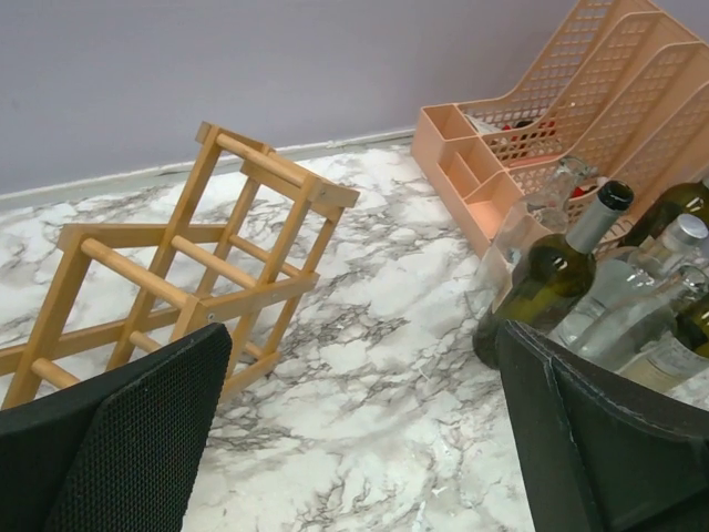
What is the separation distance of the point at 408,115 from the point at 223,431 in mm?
603

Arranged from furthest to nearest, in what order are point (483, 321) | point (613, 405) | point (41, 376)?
point (483, 321)
point (41, 376)
point (613, 405)

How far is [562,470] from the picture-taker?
9.7cm

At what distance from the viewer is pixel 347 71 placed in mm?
731

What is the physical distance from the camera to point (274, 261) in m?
0.431

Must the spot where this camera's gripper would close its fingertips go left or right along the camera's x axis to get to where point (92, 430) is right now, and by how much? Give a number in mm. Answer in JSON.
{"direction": "left", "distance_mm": 45}

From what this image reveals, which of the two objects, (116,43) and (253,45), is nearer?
(116,43)

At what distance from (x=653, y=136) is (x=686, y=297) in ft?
1.063

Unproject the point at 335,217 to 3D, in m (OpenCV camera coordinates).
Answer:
(-0.020, -0.052, 0.520)

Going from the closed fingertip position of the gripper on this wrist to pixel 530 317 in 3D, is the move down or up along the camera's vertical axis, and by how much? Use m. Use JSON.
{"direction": "down", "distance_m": 0.034}

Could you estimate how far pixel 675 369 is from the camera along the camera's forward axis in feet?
1.524

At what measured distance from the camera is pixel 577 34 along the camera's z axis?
2.471 feet

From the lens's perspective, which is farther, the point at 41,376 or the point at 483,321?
the point at 483,321

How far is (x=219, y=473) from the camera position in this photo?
1.623 ft

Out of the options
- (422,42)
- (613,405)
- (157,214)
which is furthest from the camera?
(422,42)

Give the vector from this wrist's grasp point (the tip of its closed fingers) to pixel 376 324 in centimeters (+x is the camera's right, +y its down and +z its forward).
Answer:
(2.6, 5.5, 47.2)

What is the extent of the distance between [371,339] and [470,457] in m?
0.181

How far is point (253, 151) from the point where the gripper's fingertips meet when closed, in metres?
0.330

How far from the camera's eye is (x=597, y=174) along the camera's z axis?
81.7cm

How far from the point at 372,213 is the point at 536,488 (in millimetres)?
638

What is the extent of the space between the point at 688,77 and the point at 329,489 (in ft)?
2.408

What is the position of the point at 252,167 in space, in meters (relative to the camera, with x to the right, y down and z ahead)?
(-0.109, -0.105, 0.523)

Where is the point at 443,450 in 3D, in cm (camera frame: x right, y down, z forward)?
(10.1, 20.9, 53.4)

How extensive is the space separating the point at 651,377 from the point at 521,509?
200 millimetres

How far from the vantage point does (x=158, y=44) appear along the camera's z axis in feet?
1.967

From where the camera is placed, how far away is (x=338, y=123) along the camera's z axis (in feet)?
2.647

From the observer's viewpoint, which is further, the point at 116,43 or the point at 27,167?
the point at 27,167
